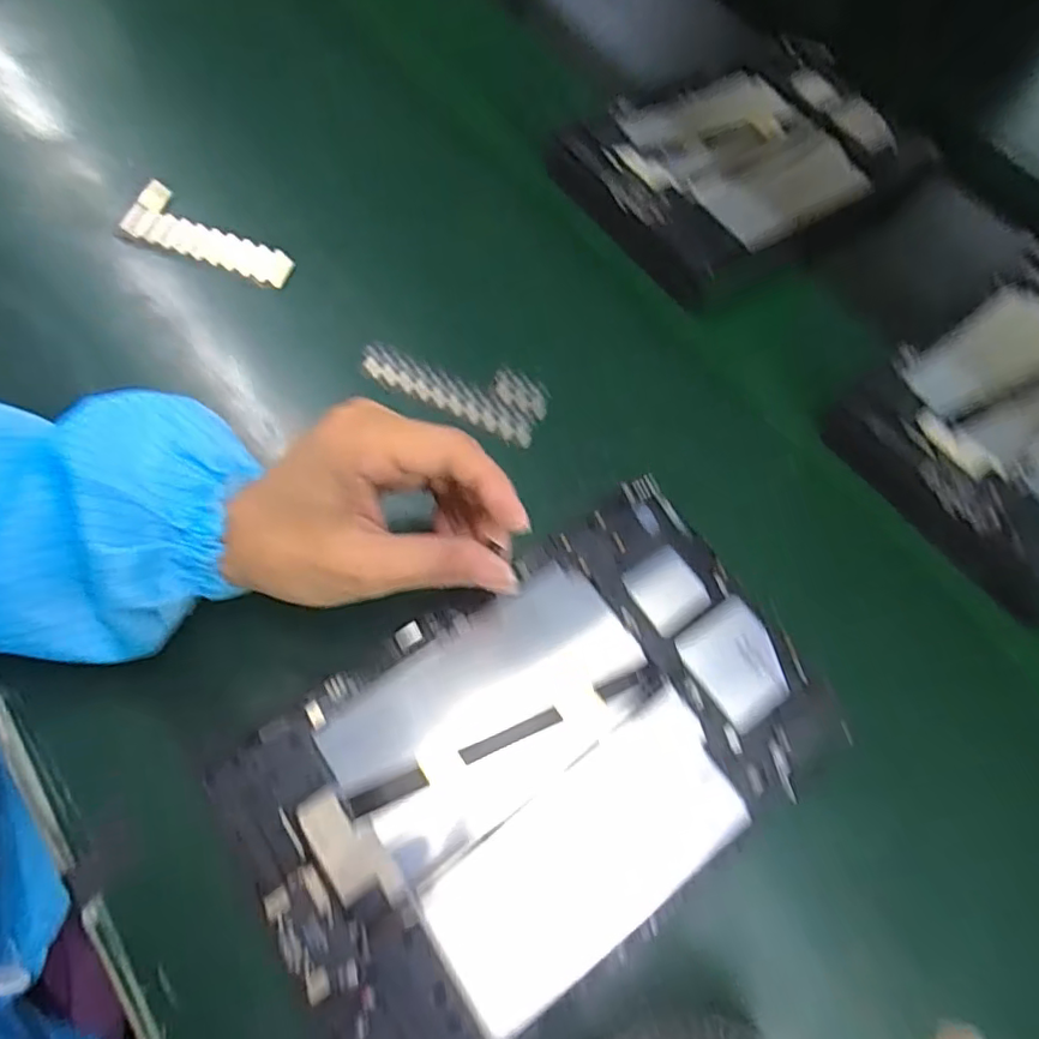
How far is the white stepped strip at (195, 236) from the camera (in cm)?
39.4
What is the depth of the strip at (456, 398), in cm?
36.5
